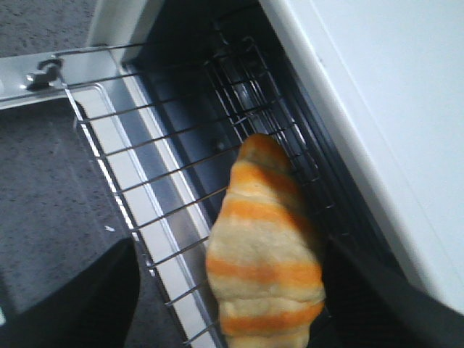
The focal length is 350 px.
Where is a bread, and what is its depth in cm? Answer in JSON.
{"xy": [263, 266], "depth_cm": 19.7}
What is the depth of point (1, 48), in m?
0.28
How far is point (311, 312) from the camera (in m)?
0.20
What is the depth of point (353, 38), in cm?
16.4
